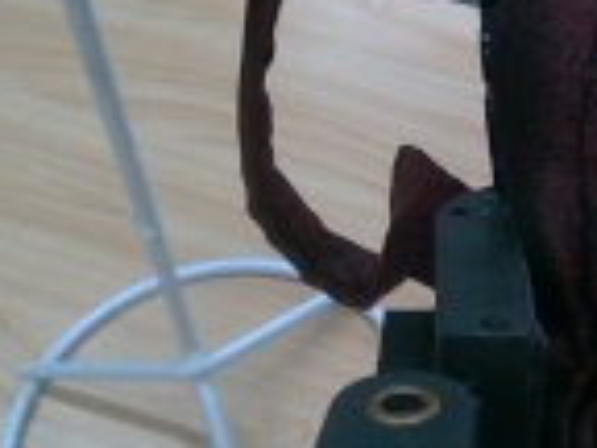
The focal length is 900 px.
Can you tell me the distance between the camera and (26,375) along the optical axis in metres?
0.324

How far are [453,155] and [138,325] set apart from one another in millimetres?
141

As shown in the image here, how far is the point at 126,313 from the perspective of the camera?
34.5 cm

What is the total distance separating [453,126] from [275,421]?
15.6 cm

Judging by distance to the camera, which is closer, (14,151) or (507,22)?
(507,22)

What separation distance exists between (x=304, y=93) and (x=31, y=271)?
138mm

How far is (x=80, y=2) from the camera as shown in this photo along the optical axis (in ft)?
0.663

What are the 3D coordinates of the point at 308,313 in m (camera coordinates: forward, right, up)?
(0.313, 0.005, -0.030)

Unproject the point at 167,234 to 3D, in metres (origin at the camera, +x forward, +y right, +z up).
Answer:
(0.370, -0.049, -0.004)

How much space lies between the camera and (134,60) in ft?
1.490

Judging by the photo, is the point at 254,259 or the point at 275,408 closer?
the point at 275,408

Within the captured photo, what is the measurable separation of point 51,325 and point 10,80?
156 millimetres

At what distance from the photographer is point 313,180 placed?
1.238 feet

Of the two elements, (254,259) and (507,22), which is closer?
(507,22)

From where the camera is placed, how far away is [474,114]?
39.3 centimetres

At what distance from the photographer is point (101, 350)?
0.335 meters

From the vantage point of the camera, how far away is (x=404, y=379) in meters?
0.075
